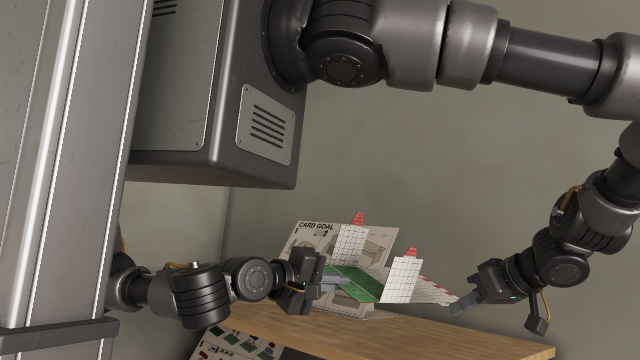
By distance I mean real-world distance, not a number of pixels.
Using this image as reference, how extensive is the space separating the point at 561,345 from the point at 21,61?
1288 mm

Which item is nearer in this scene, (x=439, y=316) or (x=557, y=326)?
(x=557, y=326)

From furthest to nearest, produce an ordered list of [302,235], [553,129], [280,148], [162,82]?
[302,235]
[553,129]
[280,148]
[162,82]

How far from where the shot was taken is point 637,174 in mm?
557

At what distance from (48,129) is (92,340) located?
0.638ft

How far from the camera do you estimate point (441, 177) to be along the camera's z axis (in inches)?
58.43

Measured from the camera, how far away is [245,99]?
501 millimetres

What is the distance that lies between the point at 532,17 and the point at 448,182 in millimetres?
547

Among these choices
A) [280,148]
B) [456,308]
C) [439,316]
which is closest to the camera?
[280,148]

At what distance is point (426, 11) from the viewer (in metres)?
0.474

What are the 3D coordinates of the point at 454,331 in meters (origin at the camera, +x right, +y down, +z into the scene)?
(0.361, 0.406, 1.244)

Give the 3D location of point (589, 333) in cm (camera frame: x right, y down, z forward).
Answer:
(66.9, 38.1, 115.2)

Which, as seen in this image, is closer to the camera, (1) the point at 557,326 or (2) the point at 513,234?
(1) the point at 557,326

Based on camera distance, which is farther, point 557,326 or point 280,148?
point 557,326

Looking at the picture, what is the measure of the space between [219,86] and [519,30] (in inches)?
12.67

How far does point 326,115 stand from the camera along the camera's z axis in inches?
73.08

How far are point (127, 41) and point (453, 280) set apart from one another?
119.4 cm

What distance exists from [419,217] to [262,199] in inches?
30.25

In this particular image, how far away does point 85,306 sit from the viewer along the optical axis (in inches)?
17.16

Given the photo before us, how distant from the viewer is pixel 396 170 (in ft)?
5.245

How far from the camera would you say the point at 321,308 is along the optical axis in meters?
1.359

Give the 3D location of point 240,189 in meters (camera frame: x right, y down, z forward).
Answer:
(-0.365, 0.044, 2.129)

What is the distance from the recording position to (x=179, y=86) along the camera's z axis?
1.621 ft
